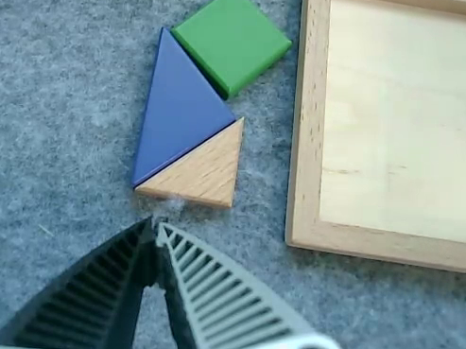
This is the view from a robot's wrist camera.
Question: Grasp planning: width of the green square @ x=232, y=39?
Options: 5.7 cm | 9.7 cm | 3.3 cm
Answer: 3.3 cm

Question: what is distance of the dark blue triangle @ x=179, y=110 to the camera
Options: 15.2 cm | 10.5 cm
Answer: 15.2 cm

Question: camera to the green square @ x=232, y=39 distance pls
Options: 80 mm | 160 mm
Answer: 160 mm

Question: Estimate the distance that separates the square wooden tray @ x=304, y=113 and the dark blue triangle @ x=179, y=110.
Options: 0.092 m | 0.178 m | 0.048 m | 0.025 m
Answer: 0.048 m

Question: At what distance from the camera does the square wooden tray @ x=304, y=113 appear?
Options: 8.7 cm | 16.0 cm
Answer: 16.0 cm

